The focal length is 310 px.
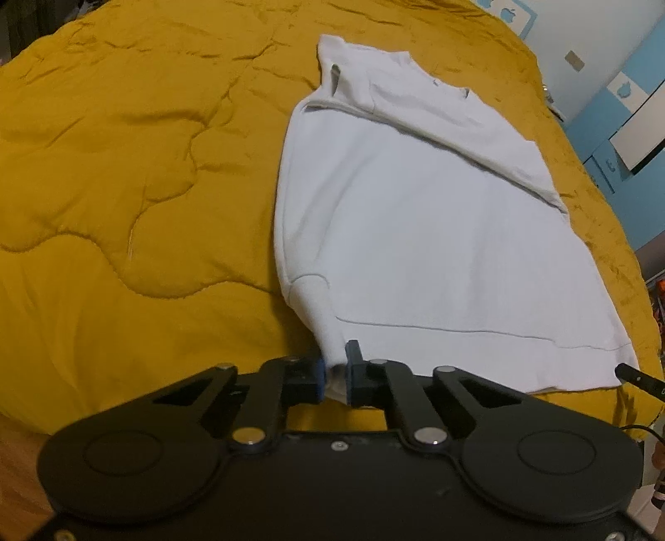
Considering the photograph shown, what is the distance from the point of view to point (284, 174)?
22.6 cm

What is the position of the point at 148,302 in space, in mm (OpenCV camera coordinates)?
(-97, 15, 134)

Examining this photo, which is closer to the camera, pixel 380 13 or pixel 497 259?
pixel 497 259

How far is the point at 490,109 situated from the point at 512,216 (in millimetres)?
390

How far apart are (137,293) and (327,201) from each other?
0.447ft

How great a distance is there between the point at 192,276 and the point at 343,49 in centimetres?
46.7

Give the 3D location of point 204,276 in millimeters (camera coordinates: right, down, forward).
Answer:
(-74, 2, 156)

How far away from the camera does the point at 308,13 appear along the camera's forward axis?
0.535m

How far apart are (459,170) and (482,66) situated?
0.898 meters

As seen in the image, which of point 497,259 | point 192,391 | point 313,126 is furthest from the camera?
point 313,126

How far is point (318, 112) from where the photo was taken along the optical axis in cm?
29.6

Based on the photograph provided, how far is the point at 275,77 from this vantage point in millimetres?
327

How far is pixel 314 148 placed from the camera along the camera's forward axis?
0.257m

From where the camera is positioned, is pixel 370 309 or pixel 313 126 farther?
pixel 313 126

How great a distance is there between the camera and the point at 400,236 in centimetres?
22.0

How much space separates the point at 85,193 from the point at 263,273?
0.127 metres

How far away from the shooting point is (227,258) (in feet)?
0.557

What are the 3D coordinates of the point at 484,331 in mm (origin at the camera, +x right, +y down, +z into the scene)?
(99, 41, 197)

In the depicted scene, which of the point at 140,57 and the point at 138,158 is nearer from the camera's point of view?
the point at 138,158

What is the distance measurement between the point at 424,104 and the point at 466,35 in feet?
3.784

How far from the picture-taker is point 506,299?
0.212 m

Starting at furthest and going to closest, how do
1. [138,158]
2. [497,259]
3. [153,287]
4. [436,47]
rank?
[436,47], [497,259], [138,158], [153,287]

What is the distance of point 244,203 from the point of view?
20.2 cm
